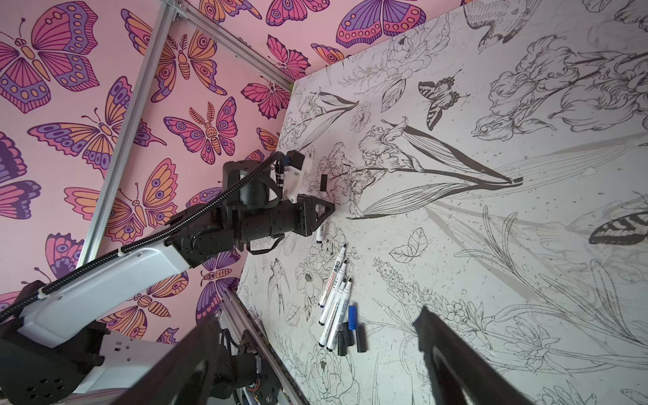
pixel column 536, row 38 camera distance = 12 inches
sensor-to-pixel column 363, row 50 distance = 22 inches
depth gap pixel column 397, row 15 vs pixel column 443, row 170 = 4 inches
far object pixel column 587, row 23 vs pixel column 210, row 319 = pixel column 587, row 23
